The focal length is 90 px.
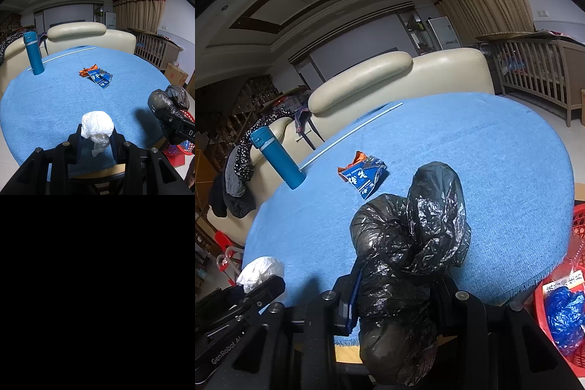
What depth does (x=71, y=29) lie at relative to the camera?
0.581m

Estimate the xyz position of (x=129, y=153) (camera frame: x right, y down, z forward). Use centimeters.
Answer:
(2.5, 4.4, 6.0)

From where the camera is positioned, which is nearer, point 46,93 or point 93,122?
point 93,122

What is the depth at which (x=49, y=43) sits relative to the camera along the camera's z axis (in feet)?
2.060

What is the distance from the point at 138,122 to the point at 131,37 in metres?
0.919

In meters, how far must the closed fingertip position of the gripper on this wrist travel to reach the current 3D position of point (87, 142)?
0.064

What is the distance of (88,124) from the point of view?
0.095 metres

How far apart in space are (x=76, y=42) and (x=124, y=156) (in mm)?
857

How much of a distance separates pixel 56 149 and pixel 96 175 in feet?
0.369

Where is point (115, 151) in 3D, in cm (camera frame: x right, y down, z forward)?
(1.6, 4.7, 7.0)

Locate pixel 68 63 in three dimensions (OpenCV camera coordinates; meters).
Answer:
(-0.156, -0.188, 0.460)

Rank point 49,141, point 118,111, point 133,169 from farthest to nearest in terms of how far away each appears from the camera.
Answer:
point 118,111, point 49,141, point 133,169

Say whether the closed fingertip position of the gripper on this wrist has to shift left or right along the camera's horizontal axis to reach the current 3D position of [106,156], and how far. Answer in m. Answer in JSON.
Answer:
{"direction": "right", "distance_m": 0.020}

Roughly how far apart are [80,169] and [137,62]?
0.580 meters

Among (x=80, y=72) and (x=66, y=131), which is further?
(x=80, y=72)

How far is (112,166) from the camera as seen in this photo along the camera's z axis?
0.131 m

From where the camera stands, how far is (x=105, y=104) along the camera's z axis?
24.5 cm

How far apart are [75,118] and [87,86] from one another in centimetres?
12.4

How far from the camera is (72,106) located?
236 mm

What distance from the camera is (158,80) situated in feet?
1.193

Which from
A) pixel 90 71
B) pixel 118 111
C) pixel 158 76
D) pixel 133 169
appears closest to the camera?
pixel 133 169

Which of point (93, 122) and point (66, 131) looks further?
point (66, 131)

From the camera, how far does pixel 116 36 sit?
2.408ft

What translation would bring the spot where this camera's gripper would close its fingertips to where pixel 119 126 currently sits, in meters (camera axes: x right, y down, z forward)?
(0.054, 0.023, 0.068)

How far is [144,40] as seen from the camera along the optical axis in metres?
1.711

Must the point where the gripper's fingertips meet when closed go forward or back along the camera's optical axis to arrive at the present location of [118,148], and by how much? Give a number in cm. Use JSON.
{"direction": "back", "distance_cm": 6.0}

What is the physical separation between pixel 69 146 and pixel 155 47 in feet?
7.282
